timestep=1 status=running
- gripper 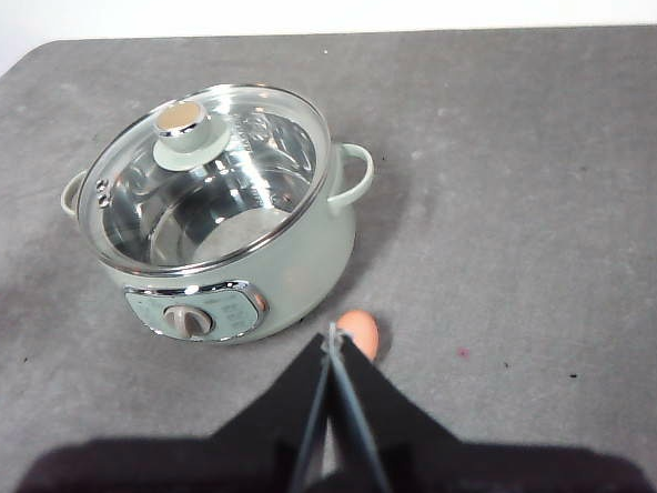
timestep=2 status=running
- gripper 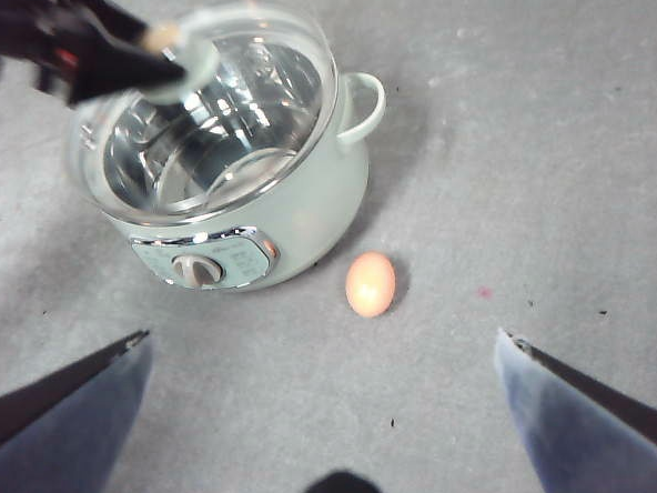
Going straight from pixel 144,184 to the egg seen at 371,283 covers 24.3 centimetres.
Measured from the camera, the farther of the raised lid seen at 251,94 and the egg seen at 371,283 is the raised lid.
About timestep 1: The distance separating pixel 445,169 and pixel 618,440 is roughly 32.4 centimetres.
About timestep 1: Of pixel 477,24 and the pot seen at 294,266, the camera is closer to the pot seen at 294,266.
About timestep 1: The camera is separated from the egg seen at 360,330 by 43.5 centimetres.
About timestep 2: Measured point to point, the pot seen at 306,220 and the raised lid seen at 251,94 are 16.8 centimetres apart.
